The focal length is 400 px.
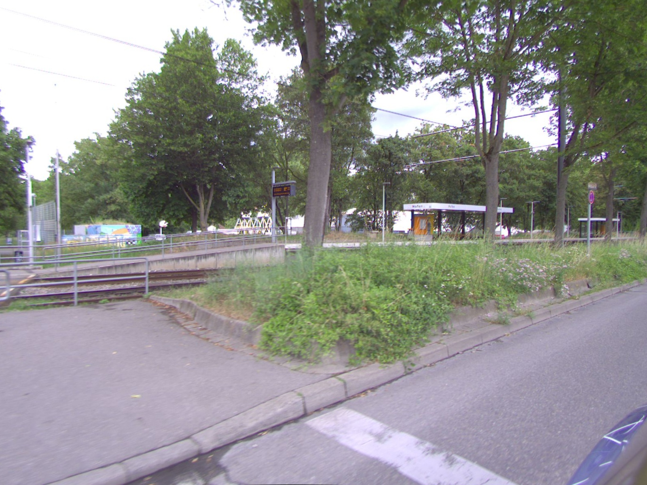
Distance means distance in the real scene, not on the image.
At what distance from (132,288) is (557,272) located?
1117 centimetres

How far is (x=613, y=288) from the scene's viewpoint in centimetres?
1148

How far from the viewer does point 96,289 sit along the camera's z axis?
37.3ft

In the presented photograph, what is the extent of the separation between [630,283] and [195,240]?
58.3 feet

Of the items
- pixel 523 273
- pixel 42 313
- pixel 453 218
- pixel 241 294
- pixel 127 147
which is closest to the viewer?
pixel 241 294

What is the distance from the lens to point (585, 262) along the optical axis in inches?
452

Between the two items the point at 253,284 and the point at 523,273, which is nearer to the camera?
the point at 253,284

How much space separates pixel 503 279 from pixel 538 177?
45.3 m

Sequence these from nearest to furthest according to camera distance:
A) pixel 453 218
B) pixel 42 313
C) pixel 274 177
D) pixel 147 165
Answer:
pixel 42 313 → pixel 147 165 → pixel 274 177 → pixel 453 218

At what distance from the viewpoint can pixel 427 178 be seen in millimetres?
36347

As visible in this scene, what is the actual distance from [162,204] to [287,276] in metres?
18.8

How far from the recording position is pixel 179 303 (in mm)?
7731

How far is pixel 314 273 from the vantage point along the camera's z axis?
211 inches

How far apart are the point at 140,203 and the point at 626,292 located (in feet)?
71.6

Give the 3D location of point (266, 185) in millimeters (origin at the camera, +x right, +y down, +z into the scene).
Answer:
(-4042, -3844, 27885)

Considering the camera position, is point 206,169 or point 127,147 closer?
point 127,147

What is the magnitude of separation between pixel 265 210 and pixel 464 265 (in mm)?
29220

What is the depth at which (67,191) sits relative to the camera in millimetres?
50373

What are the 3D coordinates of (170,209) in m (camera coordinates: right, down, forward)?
(-8.75, -1.78, 22.32)

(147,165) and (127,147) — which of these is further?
(147,165)

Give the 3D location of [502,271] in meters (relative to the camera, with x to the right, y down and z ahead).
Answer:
(3.38, 0.53, 7.92)

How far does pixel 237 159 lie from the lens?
2629 cm

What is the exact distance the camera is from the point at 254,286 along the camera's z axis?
5.76 m
